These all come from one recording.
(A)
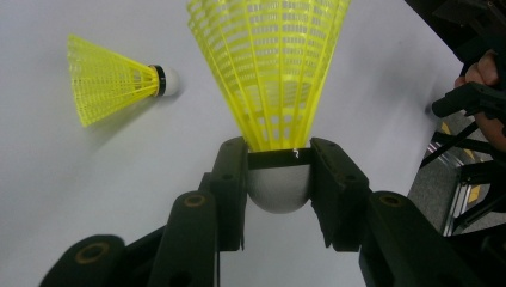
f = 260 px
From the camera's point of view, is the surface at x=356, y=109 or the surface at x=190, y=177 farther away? the surface at x=356, y=109
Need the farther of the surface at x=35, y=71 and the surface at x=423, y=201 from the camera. the surface at x=423, y=201
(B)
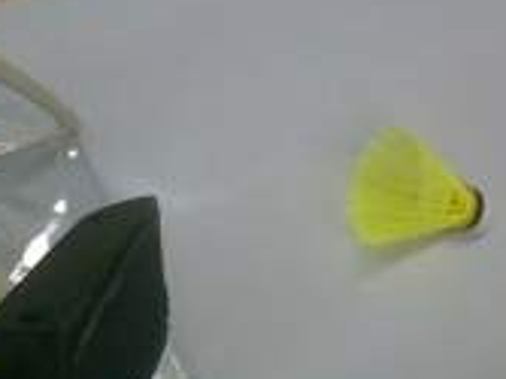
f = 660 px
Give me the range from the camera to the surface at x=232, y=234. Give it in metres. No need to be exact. 0.35 m
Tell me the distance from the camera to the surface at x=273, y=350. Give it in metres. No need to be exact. 0.33 m
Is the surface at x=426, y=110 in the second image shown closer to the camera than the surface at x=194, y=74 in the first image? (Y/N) N
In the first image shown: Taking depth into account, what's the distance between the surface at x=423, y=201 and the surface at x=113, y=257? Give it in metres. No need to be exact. 1.47 m
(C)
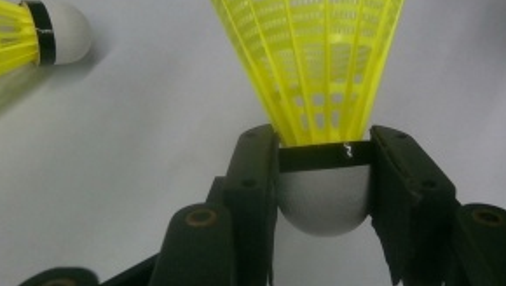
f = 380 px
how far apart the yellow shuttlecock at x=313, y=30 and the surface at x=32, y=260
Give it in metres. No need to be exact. 0.14 m
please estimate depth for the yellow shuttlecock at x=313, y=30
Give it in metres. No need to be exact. 0.08 m
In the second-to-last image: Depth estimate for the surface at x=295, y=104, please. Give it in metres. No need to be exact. 0.39 m
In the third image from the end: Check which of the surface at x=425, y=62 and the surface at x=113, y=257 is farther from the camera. the surface at x=425, y=62
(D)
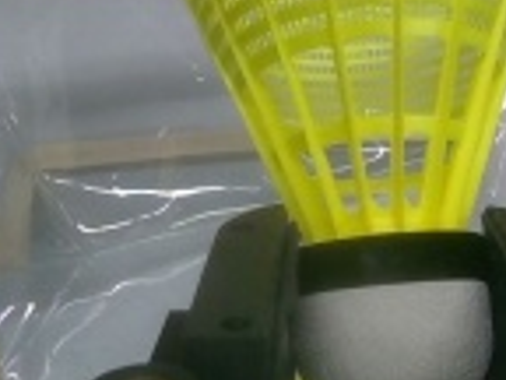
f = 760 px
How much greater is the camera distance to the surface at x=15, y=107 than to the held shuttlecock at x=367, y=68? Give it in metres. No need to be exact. 0.20 m
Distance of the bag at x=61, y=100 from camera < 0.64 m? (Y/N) Y
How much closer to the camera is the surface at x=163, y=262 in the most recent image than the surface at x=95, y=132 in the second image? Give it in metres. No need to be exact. 0.06 m
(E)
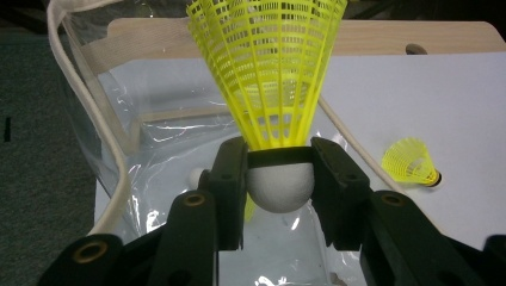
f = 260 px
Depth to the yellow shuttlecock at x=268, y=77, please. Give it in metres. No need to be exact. 0.09 m
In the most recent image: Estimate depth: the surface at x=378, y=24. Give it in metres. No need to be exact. 0.52 m
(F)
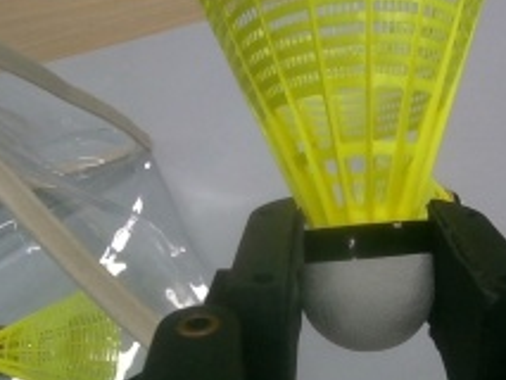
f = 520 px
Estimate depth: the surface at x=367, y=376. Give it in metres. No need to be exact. 0.33 m
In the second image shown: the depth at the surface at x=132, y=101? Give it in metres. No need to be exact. 0.37 m
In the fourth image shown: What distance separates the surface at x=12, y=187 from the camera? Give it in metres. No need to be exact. 0.28 m
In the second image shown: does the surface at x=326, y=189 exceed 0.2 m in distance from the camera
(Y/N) Y
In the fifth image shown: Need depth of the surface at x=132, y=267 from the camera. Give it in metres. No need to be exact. 0.06 m
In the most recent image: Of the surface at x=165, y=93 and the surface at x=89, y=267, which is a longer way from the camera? the surface at x=165, y=93
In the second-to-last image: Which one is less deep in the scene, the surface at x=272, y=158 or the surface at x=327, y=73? the surface at x=272, y=158
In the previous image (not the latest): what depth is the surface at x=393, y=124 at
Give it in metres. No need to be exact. 0.40 m
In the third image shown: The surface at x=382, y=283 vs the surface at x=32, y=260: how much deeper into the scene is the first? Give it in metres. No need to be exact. 0.03 m
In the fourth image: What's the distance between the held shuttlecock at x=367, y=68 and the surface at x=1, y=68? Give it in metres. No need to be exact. 0.23 m
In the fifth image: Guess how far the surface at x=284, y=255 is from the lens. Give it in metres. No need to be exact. 0.29 m
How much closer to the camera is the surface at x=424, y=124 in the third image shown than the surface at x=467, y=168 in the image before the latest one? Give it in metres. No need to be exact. 0.17 m
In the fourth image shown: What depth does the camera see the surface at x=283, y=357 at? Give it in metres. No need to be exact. 0.08 m
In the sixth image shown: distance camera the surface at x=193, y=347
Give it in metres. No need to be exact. 0.07 m
